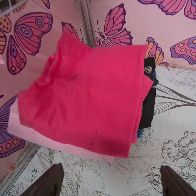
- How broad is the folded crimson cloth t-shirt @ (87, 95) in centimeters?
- Around 19.6 cm, I'd say.
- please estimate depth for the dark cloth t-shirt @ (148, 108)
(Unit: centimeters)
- I'd say 27.7 cm.
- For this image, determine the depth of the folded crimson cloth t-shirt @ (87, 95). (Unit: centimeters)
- Its depth is about 22.4 cm.
